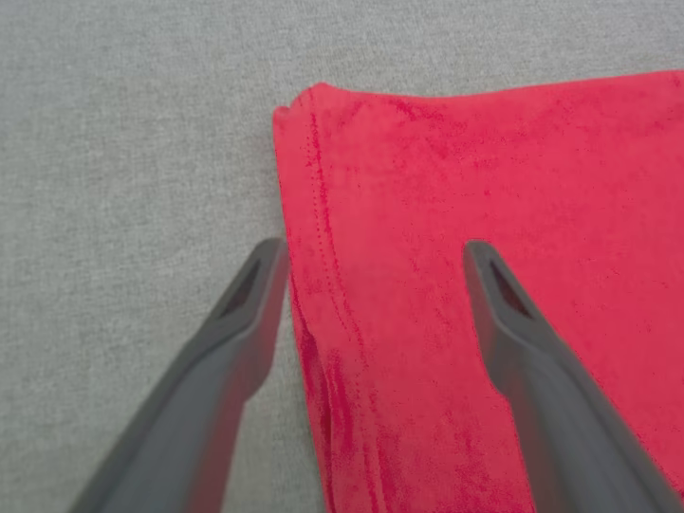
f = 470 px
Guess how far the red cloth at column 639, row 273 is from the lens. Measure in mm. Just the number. 176
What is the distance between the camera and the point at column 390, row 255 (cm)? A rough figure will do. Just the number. 18
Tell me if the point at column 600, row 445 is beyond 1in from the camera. Yes.
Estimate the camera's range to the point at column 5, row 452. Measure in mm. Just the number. 160
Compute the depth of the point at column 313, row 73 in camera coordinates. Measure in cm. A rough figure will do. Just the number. 21
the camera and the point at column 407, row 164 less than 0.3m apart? Yes.
